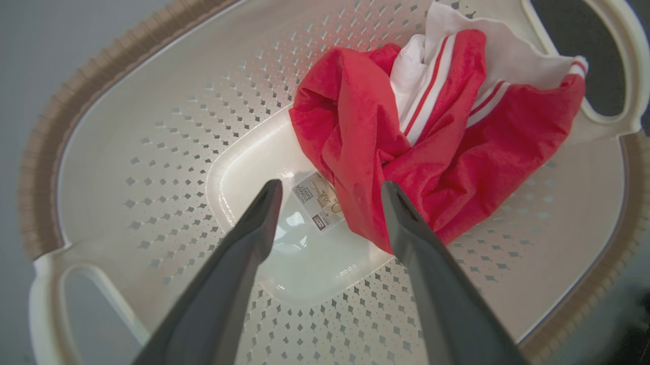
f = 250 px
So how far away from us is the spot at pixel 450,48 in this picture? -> It's about 19.2 centimeters away.
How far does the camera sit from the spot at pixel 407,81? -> Around 21.0 centimeters.
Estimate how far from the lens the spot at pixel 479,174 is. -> 19.6 centimeters.
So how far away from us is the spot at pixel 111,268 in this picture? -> It's roughly 11.6 centimeters from the lens.
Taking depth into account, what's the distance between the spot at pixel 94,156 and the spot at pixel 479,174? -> Roughly 24.9 centimeters.
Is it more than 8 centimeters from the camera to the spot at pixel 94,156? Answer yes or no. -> yes
